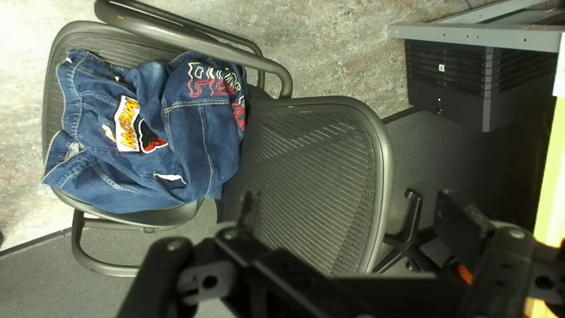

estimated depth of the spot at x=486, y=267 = 90 mm
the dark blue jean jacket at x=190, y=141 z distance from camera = 707 mm
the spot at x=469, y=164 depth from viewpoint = 1837 mm
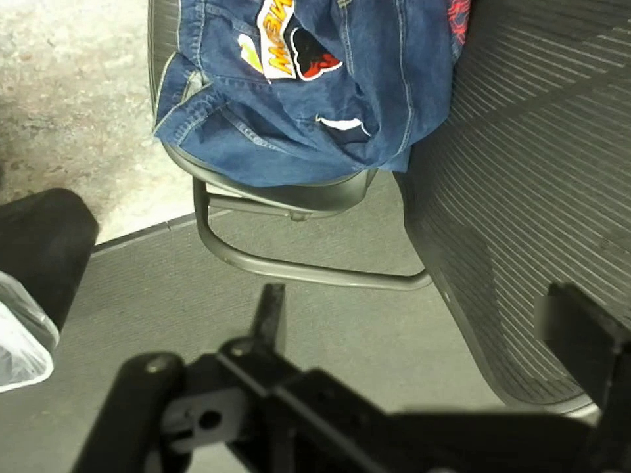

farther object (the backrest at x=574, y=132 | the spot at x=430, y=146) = the spot at x=430, y=146
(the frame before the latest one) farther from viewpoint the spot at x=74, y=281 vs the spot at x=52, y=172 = the spot at x=74, y=281
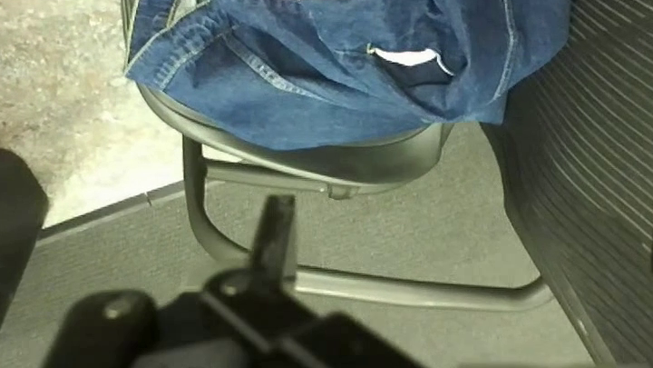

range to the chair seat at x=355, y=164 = 820 mm
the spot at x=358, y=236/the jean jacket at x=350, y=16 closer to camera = the jean jacket at x=350, y=16
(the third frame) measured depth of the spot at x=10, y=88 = 1300 mm
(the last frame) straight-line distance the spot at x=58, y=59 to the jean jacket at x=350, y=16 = 864 mm
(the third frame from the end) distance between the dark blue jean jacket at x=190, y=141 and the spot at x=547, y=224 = 1040 mm
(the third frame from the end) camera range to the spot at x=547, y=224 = 957 mm
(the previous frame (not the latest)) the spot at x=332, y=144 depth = 684 mm
